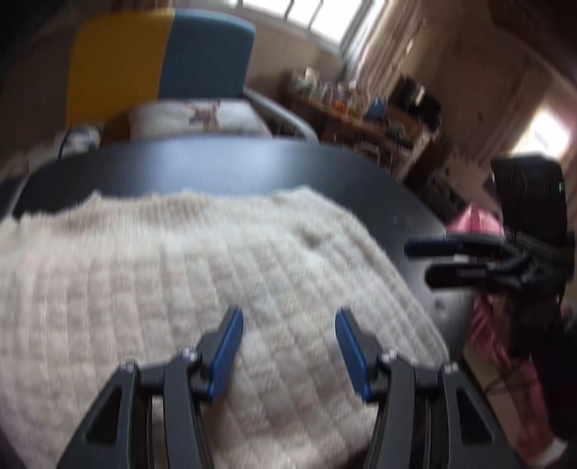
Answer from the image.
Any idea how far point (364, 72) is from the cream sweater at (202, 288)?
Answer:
64.1 inches
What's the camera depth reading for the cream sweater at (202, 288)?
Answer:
6.0 inches
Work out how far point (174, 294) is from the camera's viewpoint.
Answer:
5.5 inches
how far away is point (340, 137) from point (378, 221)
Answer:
40.0 inches
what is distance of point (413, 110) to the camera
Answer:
69.8 inches
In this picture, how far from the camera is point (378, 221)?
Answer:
14.2 inches
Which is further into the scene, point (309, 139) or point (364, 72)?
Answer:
point (364, 72)
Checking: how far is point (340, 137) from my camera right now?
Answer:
45.5 inches
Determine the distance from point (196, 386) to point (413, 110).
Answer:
107.2 inches
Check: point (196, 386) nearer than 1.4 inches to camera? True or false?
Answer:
false
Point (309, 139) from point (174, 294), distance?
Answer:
24.8 inches
